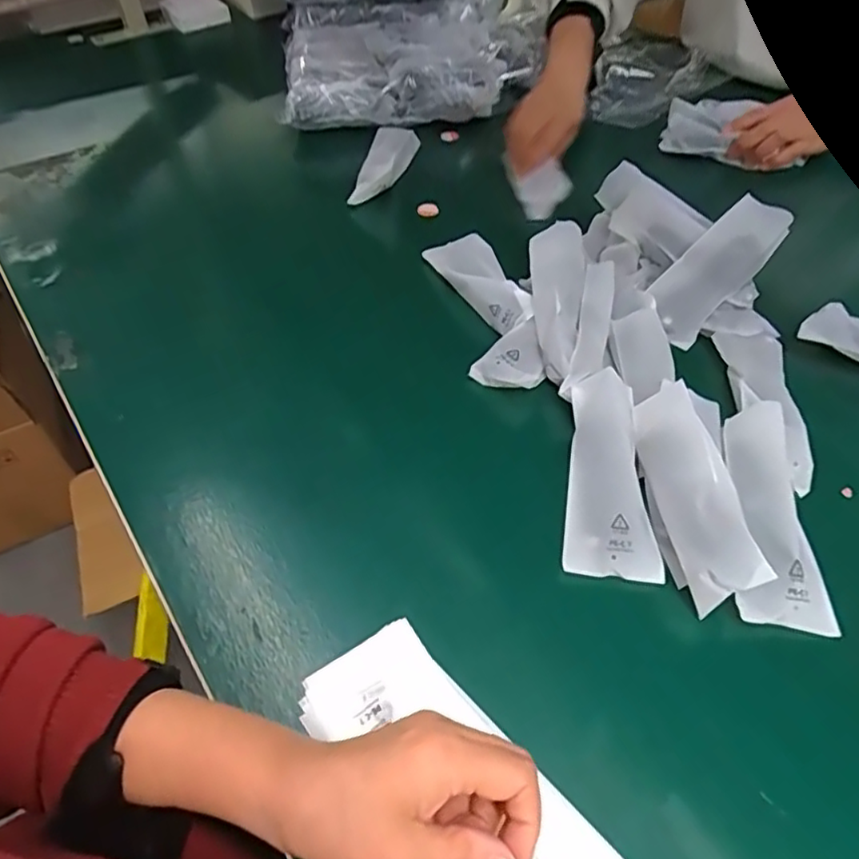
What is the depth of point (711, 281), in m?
0.541
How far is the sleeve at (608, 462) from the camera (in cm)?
44.0
